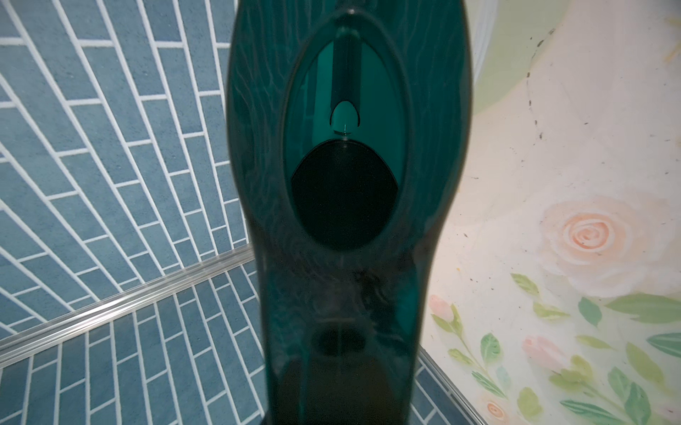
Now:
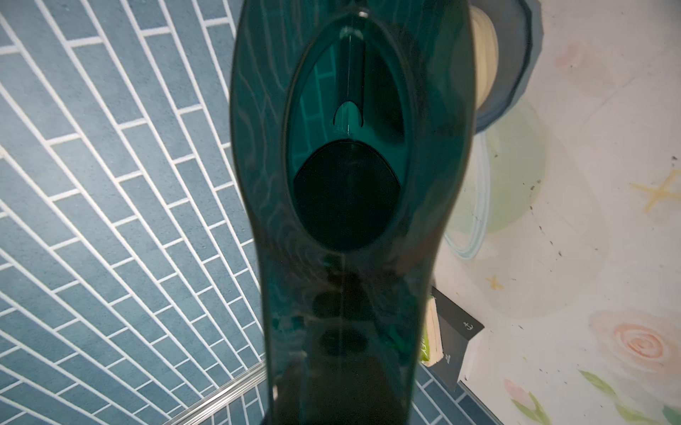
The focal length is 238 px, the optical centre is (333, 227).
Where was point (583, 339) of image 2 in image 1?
[529, 238]
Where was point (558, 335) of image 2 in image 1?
[502, 238]
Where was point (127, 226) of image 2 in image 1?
out of view
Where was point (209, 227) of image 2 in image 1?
[76, 40]
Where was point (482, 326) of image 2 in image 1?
hidden
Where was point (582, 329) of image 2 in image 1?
[531, 227]
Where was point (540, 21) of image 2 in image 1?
out of view
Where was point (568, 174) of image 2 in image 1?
[596, 14]
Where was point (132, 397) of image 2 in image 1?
out of view
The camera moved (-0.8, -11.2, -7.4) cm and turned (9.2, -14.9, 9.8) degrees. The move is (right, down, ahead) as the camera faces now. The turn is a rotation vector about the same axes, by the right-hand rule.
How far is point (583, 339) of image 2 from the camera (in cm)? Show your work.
In image 1: (529, 238)
Lens distortion: small, but non-square pixels can throw off triangulation
Depth ≈ 26.8 cm
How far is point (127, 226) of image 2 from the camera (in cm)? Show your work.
In image 1: out of view, so can't triangulate
Depth ≈ 40.0 cm
